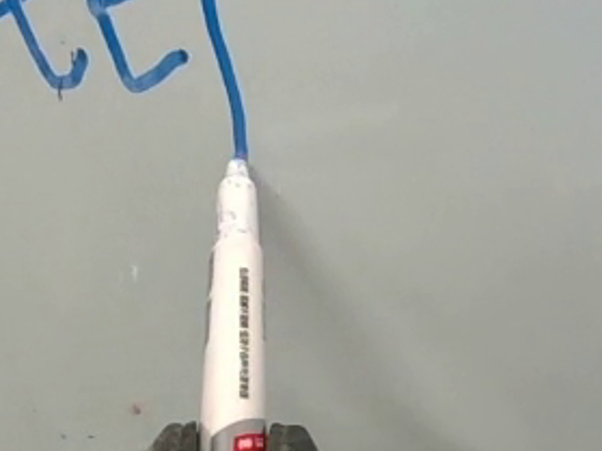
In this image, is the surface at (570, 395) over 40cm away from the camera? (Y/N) N.
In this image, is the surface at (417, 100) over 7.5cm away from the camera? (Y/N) Y.
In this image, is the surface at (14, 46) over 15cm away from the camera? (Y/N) Y.
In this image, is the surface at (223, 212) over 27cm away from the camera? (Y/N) N.
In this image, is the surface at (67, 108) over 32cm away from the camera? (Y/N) N.
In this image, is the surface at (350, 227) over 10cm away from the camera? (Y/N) Y.
